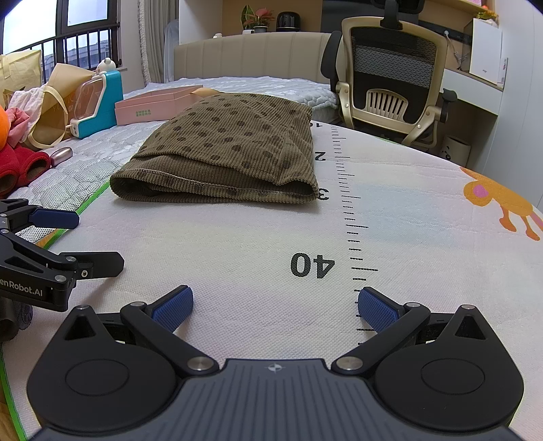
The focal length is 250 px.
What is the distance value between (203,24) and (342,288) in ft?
8.359

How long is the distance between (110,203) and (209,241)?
14.6 cm

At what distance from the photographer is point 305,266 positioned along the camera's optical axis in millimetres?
180

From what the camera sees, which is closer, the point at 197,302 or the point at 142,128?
the point at 197,302

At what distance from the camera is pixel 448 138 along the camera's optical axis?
4.667 feet

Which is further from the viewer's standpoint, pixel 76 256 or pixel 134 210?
pixel 134 210

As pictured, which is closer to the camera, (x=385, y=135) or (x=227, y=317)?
(x=227, y=317)

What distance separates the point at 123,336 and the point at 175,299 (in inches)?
1.58

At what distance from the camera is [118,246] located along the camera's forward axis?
0.190 metres

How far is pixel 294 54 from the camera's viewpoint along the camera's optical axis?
1268 mm

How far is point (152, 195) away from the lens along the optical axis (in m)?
0.245

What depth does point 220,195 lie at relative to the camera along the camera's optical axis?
238 millimetres

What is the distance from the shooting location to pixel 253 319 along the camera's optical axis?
0.470 ft

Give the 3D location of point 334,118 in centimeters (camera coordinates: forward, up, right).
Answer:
(108.1, 52.7, 27.4)

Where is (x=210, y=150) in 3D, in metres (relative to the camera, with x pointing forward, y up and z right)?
(0.241, 0.082, -0.066)

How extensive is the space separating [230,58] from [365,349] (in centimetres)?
192.2

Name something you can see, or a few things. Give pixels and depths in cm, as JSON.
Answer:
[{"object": "mat", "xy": [238, 237], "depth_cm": 20.2}, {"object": "office chair", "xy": [390, 85], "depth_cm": 89.8}]

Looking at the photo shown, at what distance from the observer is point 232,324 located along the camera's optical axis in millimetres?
139
